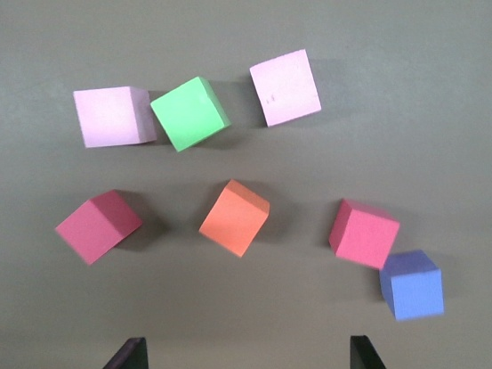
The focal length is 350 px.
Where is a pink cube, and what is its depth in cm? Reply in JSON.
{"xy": [364, 231], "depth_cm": 39.6}
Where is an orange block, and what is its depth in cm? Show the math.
Pixel: (237, 216)
Edges: (214, 204), (257, 232)
Apparent size = √((257 − 214)² + (232 − 204)²) = 51 px
Real size ≈ 5.8 cm
Distance = focal length × real size / apparent size = 350 × 5.8 / 51 = 39.8 cm
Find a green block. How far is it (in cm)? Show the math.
Pixel: (190, 113)
Edges: (164, 128), (216, 99)
Apparent size = √((216 − 164)² + (128 − 99)²) = 60 px
Real size ≈ 6.5 cm
Distance = focal length × real size / apparent size = 350 × 6.5 / 60 = 37.9 cm
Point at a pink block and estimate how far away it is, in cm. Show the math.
Pixel: (283, 79)
Edges: (276, 58), (295, 117)
Apparent size = √((295 − 276)² + (117 − 58)²) = 62 px
Real size ≈ 6.3 cm
Distance = focal length × real size / apparent size = 350 × 6.3 / 62 = 35.6 cm
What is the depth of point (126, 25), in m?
0.40
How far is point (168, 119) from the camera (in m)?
0.37
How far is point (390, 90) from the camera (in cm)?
40.9
